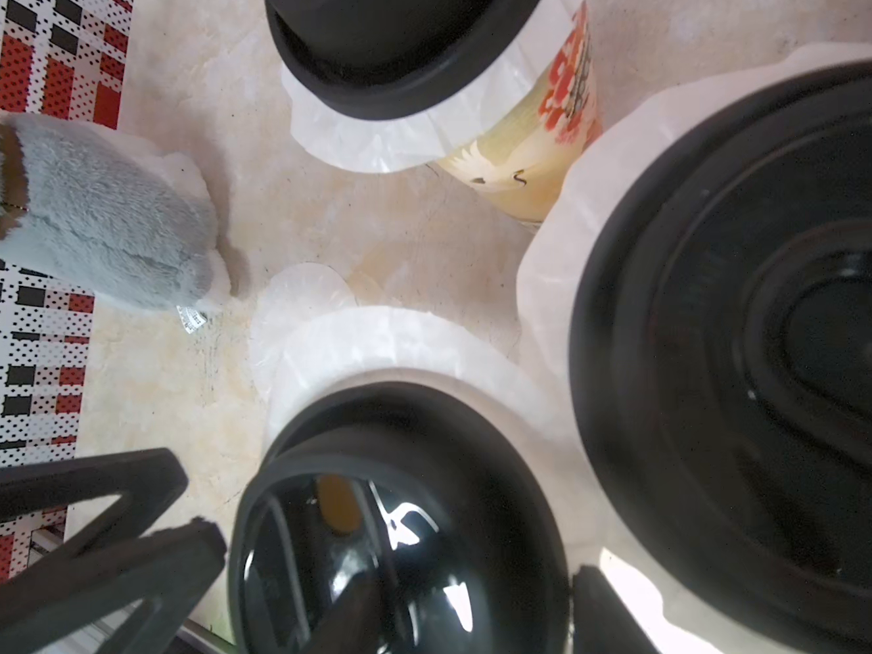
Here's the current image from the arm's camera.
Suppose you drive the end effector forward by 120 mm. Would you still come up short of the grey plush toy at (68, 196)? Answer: Yep
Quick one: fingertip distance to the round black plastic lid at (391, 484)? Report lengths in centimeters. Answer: Approximately 3.2 cm
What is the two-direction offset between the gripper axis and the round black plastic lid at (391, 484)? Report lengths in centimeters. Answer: Left: 1.7 cm, up: 2.6 cm
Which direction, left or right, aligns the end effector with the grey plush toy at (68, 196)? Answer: Left
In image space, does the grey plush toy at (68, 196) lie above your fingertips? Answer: Yep
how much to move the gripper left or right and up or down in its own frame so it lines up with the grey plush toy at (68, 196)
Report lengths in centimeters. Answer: Left: 28.6 cm, up: 4.3 cm
